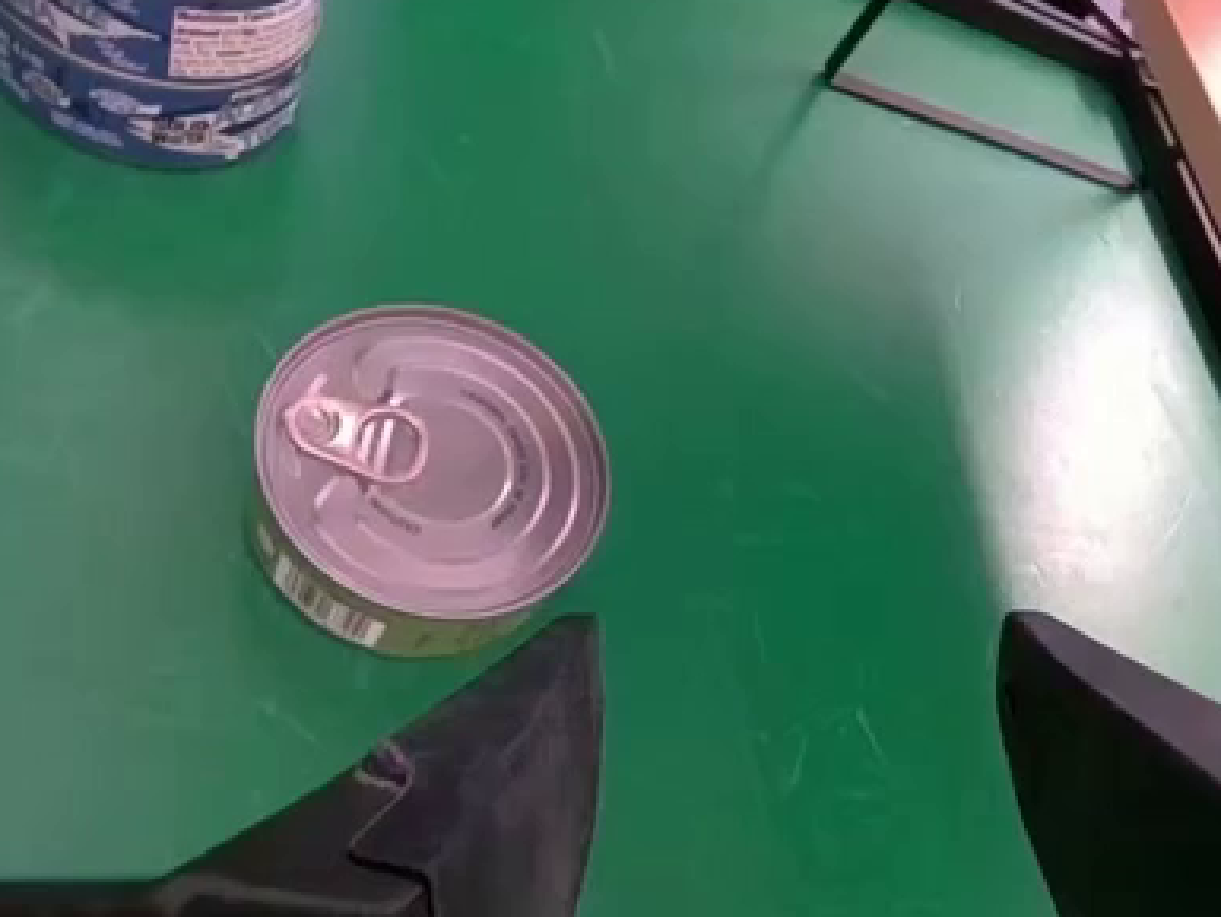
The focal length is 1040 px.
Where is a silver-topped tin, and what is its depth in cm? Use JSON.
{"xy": [423, 471], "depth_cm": 24.7}
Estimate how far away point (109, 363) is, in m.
0.255
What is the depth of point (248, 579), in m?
0.246
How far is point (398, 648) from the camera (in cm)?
24.7
